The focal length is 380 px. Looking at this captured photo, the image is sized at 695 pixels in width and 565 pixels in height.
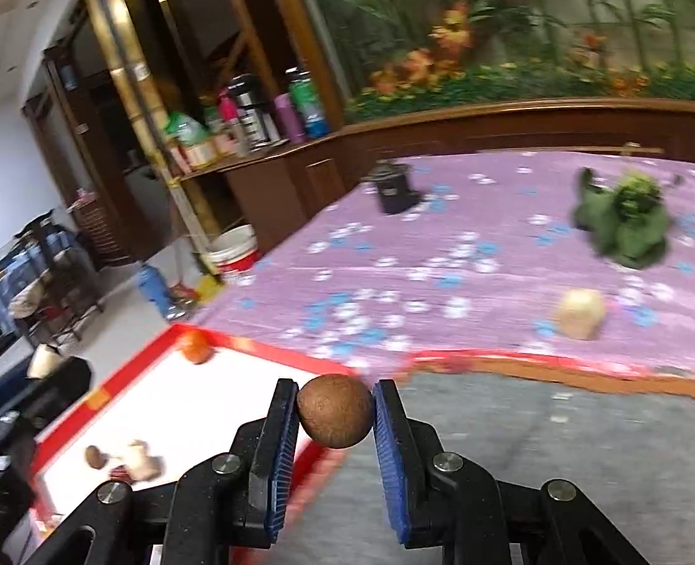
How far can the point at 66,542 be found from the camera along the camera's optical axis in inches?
1.63

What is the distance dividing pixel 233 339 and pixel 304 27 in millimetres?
1401

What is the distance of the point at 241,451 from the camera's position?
0.080 meters

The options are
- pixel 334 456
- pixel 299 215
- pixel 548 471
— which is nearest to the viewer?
pixel 548 471

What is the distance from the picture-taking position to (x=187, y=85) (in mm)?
1919

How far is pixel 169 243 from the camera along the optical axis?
366.7 cm

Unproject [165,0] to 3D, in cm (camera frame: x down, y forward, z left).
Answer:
(-170.5, 164.4, 106.7)

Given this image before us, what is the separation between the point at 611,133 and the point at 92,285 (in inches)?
145.47

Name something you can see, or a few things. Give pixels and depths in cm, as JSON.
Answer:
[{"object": "round brown fruit", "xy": [334, 410], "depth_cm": 10.1}, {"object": "grey mat", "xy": [602, 486], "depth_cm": 15.6}]

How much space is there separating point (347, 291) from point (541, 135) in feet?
3.419

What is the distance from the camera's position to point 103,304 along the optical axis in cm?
289.1

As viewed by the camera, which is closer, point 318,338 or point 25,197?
point 318,338

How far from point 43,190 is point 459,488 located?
5584 millimetres

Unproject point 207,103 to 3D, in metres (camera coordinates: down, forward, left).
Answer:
(-1.067, 1.992, 0.818)

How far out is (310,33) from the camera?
1283 millimetres

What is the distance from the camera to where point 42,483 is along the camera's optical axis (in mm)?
256

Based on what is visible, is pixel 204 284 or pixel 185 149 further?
pixel 204 284

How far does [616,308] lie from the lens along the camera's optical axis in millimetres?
263
